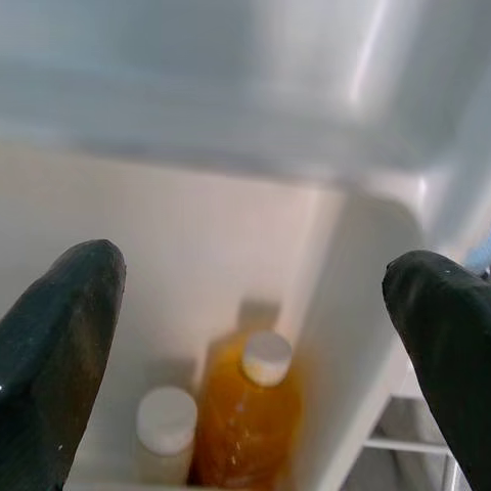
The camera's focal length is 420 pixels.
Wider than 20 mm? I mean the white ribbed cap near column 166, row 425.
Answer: Yes.
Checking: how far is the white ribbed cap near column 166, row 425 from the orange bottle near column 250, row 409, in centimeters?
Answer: 5.3 cm.
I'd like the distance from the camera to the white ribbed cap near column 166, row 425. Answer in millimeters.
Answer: 255 mm.
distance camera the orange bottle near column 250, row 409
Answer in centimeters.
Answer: 25.2 cm.
